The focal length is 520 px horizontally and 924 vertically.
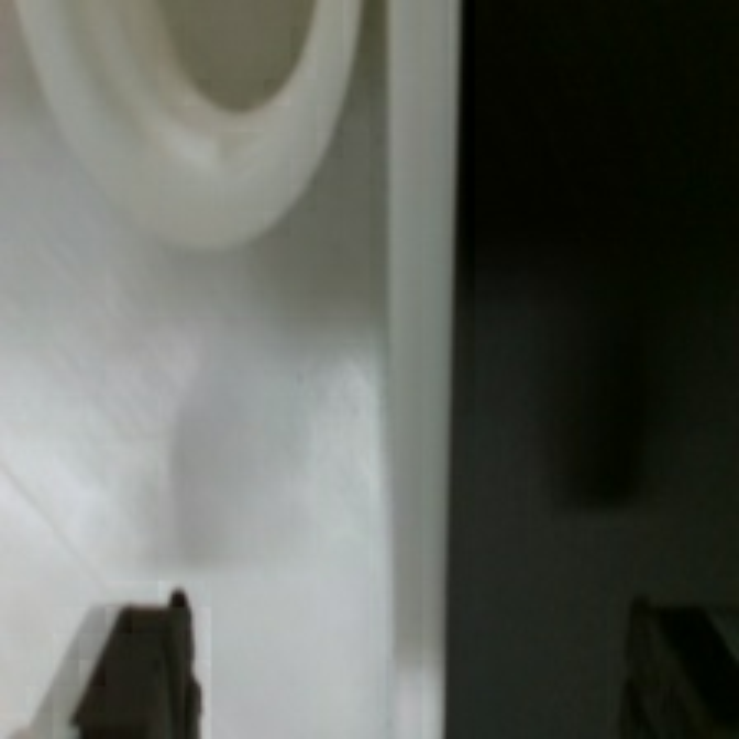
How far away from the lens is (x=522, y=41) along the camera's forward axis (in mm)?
88

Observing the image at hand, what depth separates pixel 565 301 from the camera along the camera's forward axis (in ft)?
0.323

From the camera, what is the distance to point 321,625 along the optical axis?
11.3 centimetres

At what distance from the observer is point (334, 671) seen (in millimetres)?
116

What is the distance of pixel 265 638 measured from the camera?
4.50 inches
